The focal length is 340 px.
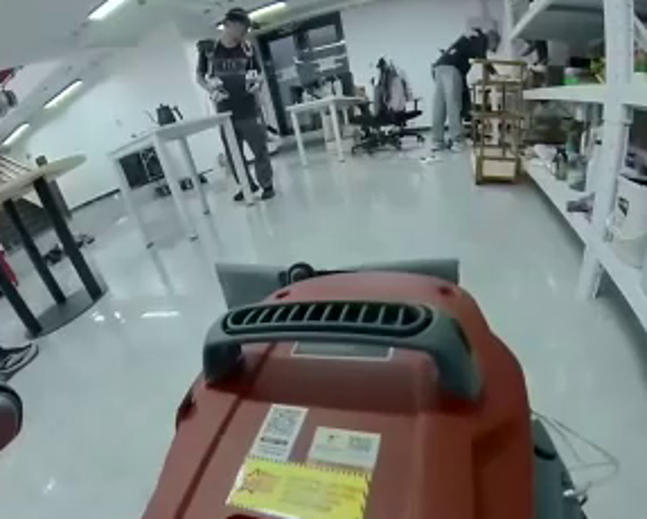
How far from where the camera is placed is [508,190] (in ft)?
6.86

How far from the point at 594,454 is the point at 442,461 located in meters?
0.60

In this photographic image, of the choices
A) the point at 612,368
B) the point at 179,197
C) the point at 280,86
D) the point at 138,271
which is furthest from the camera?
the point at 280,86

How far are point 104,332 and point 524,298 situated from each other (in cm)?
164.4

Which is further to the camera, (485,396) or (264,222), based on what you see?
(264,222)

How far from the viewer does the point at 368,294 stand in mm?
221

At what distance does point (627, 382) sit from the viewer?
0.57 meters

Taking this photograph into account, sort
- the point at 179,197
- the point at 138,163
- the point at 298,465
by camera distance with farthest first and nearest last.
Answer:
1. the point at 138,163
2. the point at 179,197
3. the point at 298,465

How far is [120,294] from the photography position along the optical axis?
1.75 metres

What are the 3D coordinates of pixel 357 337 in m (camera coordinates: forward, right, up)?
(0.141, 0.014, -0.032)

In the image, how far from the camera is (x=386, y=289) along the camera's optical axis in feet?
0.74

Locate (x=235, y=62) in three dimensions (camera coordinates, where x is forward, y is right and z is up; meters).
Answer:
(2.773, -0.699, 1.649)

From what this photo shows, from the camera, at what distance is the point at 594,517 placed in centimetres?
33.9

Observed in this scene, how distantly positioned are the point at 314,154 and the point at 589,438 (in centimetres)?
552.2

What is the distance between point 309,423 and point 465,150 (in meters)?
4.31

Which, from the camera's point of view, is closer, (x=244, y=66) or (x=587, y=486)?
(x=587, y=486)

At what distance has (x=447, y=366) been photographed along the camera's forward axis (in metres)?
0.13

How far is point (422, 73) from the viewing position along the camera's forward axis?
575.7cm

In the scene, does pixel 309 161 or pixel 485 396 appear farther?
pixel 309 161

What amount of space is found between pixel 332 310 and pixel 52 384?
1440 mm

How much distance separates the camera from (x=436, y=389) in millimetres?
142

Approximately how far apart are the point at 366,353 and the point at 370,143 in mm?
5198

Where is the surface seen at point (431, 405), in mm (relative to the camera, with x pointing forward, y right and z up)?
(136, 49, -62)
